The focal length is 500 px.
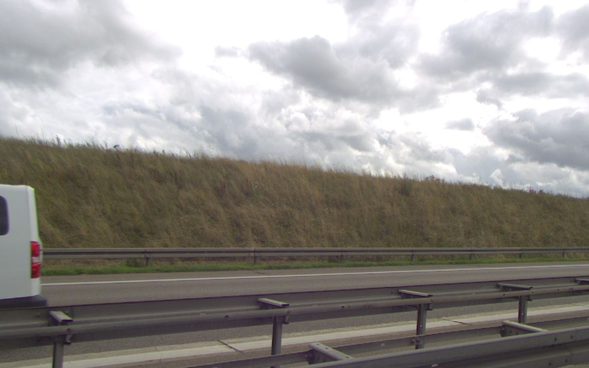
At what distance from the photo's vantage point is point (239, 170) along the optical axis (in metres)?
31.4

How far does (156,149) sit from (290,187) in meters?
8.48

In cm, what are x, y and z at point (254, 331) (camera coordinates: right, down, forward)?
(-55, 193, 665)

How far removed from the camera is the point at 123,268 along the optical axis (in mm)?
6099

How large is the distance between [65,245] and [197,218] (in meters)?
1.71

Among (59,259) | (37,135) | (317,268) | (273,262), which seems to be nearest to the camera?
(59,259)

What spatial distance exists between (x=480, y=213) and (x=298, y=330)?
1434 inches

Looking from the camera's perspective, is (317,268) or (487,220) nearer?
(317,268)

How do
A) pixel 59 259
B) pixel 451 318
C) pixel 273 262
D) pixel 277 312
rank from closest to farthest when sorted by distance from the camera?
1. pixel 277 312
2. pixel 59 259
3. pixel 451 318
4. pixel 273 262

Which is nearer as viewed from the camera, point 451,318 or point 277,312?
point 277,312

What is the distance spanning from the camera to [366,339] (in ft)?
20.4

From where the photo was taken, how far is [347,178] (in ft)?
121

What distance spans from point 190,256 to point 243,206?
2085 cm

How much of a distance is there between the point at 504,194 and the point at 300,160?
73.0 ft

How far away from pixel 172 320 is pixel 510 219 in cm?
4212

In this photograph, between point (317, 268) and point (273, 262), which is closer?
point (317, 268)

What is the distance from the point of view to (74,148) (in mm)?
27190

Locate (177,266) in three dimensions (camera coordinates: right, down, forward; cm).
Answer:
(-156, 105, 648)

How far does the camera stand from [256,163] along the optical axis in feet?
111

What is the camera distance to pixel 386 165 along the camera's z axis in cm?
4051

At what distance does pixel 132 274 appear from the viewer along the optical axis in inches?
240

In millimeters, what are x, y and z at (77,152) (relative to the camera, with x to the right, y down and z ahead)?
(-11869, -1652, 26994)

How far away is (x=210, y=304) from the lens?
15.9 feet
